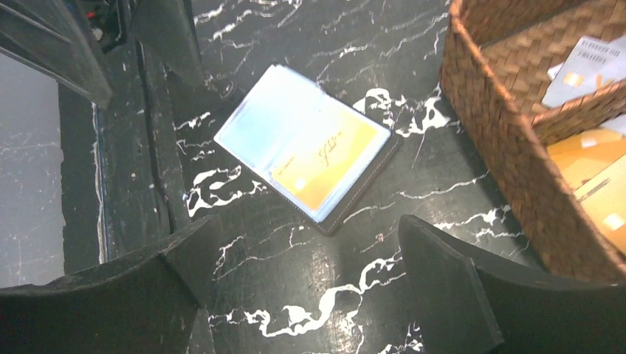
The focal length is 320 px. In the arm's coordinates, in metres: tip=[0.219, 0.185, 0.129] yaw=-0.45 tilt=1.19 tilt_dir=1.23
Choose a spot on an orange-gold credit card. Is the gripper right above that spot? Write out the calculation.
Orange-gold credit card: pixel (309, 172)
Spot straight below the gripper: (348, 246)
Error right in the picture ≈ -0.028 m
Error up in the picture ≈ 0.061 m
Picture right, in the arm's axes = (cos(yaw), sin(yaw)) = (cos(-0.45), sin(-0.45)) = (0.900, -0.435)
Picture up, in the arm's axes = (-sin(yaw), cos(yaw)) = (0.435, 0.900)
Move = error right × picture right + error up × picture up = -0.028 × (0.900, -0.435) + 0.061 × (0.435, 0.900) = (0.001, 0.067) m
New position = tip + move = (0.219, 0.185) + (0.001, 0.067) = (0.220, 0.252) m
Length of the move = √(0.001² + 0.067²) = 0.067 m
Lined up (within 0.02 m)? 0.067 ≥ 0.02, so no
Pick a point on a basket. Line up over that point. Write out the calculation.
Basket: pixel (514, 37)
Spot straight below the gripper: (348, 246)
Error right in the picture ≈ 0.147 m
Error up in the picture ≈ 0.162 m
Picture right, in the arm's axes = (cos(yaw), sin(yaw)) = (cos(-0.45), sin(-0.45)) = (0.900, -0.435)
Picture up, in the arm's axes = (-sin(yaw), cos(yaw)) = (0.435, 0.900)
Move = error right × picture right + error up × picture up = 0.147 × (0.900, -0.435) + 0.162 × (0.435, 0.900) = (0.203, 0.082) m
New position = tip + move = (0.219, 0.185) + (0.203, 0.082) = (0.422, 0.267) m
Length of the move = √(0.203² + 0.082²) = 0.219 m
Lined up before moving (within 0.02 m)? 0.219 ≥ 0.02, so no
